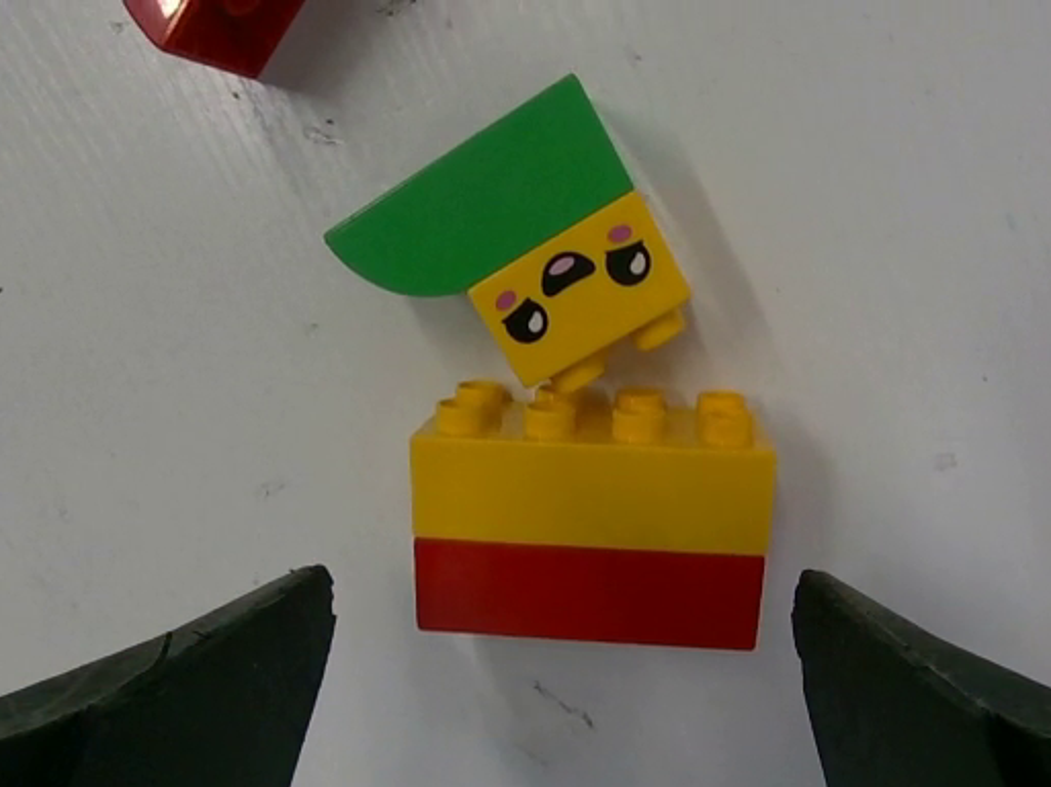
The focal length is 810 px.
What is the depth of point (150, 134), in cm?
15.6
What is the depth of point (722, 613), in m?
0.146
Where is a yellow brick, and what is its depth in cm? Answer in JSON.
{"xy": [556, 470], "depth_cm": 14.0}
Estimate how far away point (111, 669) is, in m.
0.096
